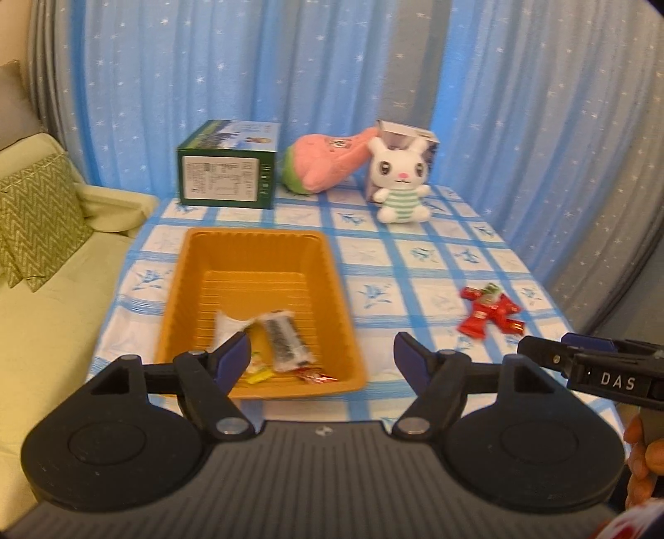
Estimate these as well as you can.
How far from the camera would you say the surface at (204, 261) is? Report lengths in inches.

Its depth is about 17.7 inches.

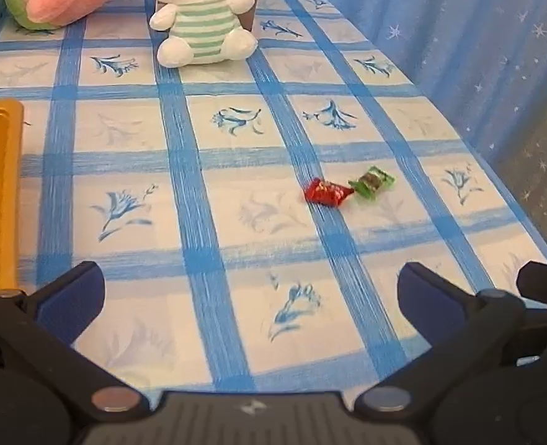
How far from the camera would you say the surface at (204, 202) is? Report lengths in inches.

Its depth is about 15.5 inches.

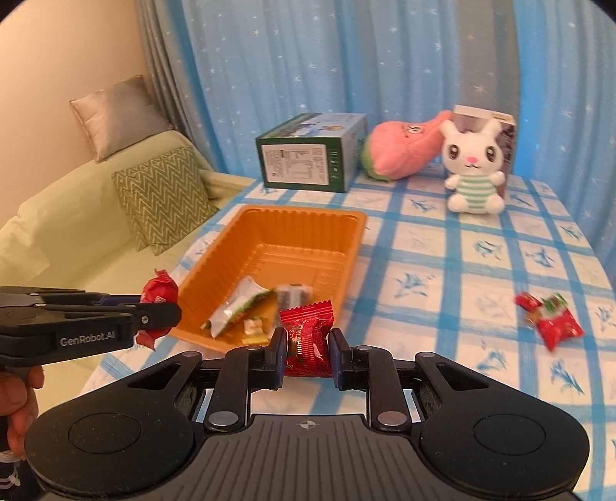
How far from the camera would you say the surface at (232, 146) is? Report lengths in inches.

Its depth is about 50.6 inches.

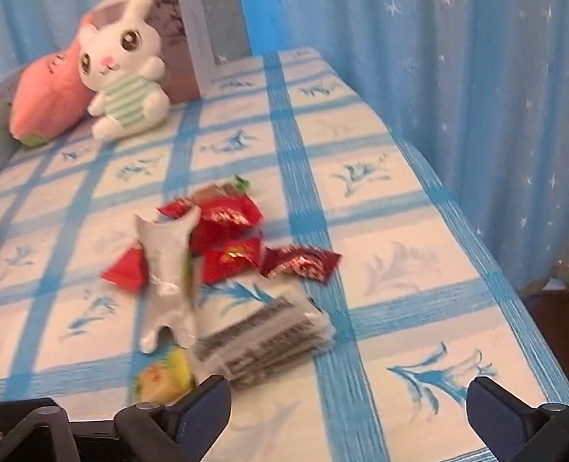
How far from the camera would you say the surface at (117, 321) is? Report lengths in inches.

Its depth is about 12.3 inches.

